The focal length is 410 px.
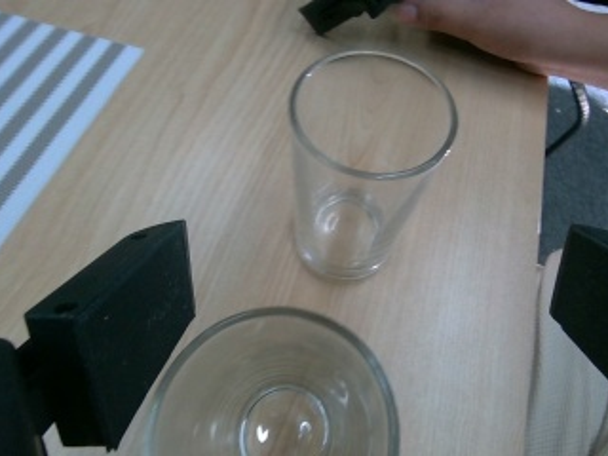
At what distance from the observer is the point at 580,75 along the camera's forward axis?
0.939 feet

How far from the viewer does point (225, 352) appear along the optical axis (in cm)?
11.9

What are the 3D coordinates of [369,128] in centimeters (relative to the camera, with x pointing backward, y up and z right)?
(-20.1, 4.9, 3.2)

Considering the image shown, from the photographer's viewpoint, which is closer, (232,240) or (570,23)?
(232,240)

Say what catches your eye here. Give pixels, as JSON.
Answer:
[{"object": "clear glass", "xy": [272, 390]}]

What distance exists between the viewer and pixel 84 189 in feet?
0.853

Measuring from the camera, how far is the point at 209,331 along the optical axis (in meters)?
0.115

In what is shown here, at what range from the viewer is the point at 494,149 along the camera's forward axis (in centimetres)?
28.0

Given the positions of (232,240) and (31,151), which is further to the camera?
(31,151)

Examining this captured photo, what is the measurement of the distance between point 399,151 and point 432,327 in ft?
0.326

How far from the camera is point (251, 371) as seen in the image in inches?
5.02

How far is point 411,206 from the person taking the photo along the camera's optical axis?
17.1cm

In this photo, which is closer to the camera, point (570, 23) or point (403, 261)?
point (403, 261)

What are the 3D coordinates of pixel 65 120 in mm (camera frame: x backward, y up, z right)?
(-283, 71, -157)

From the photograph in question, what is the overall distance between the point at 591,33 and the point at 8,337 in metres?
0.397

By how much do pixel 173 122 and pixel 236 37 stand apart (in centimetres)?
9.4

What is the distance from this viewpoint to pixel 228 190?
0.857ft

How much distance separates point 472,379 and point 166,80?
27.8 centimetres
